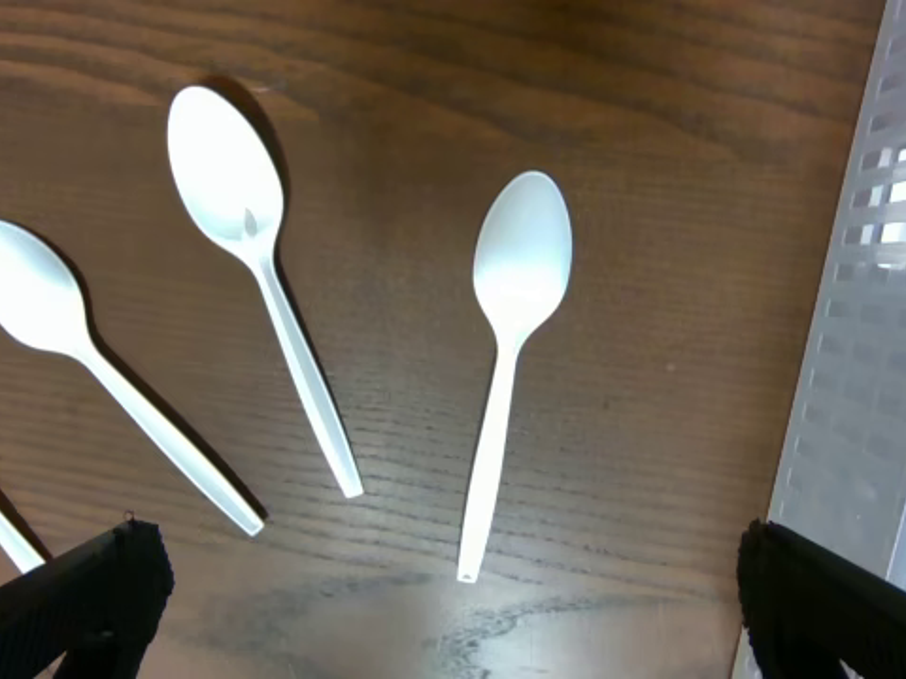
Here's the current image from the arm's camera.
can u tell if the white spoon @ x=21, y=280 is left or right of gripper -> left
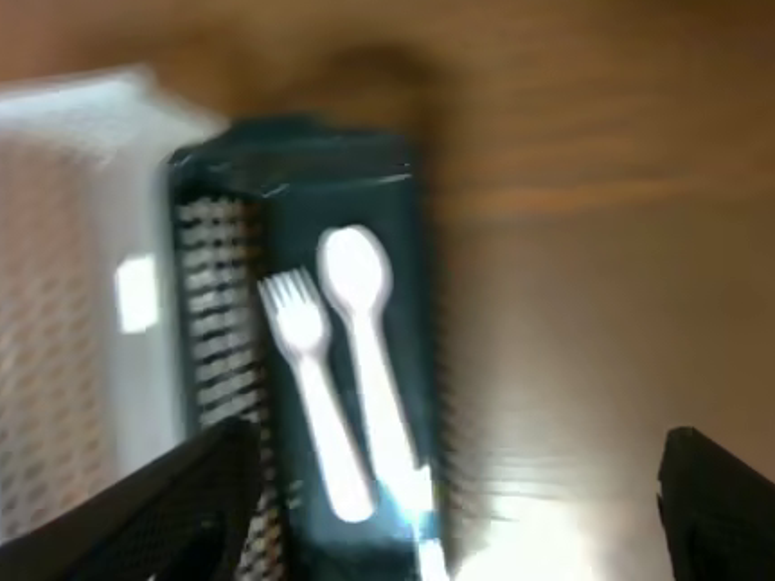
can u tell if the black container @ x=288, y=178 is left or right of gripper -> left
